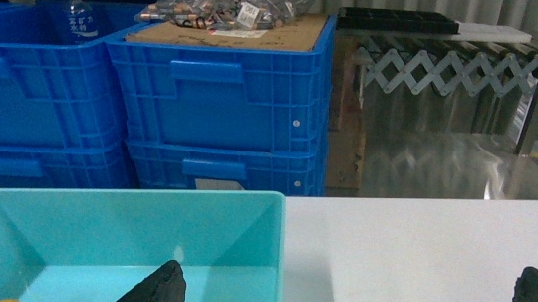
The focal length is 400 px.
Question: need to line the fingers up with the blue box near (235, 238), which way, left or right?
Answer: left

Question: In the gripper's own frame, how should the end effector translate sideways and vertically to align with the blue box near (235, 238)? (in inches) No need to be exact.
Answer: 4 inches to the left / 8 inches down

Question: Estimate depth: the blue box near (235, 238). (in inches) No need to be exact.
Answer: about 18 inches

